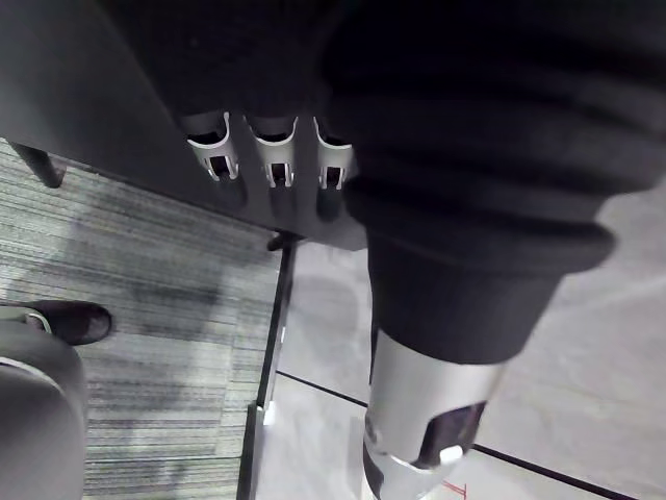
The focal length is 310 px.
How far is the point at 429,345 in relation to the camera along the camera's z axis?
0.217 feet

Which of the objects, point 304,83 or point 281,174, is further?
point 281,174

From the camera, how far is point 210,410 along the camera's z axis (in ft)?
2.021

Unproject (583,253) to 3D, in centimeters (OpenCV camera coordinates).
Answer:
(4.3, -0.1, 5.6)

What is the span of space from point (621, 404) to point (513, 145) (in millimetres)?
276

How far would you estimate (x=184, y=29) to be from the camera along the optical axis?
10.0 centimetres

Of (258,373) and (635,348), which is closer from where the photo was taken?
(635,348)

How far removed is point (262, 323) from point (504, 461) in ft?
1.698

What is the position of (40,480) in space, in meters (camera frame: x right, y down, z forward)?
(-0.142, 0.104, 0.146)

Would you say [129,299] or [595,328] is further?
[129,299]

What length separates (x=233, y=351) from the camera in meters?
0.648

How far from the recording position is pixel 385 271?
2.66 inches

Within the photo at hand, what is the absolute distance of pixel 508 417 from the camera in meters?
0.284

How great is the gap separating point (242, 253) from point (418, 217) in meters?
0.664

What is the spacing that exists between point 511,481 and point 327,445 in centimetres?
30.0

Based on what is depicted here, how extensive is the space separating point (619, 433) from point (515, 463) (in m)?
0.086

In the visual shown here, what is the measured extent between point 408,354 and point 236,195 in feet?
0.427

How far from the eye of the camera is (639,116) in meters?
0.044

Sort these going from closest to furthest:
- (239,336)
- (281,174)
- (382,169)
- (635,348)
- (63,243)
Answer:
(382,169) → (281,174) → (635,348) → (63,243) → (239,336)

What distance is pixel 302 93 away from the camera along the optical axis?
65 millimetres

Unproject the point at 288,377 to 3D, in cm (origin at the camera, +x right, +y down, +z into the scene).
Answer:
(-11.0, 24.6, 65.8)

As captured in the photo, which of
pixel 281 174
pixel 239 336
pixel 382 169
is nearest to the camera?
pixel 382 169

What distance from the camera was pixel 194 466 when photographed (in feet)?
1.945
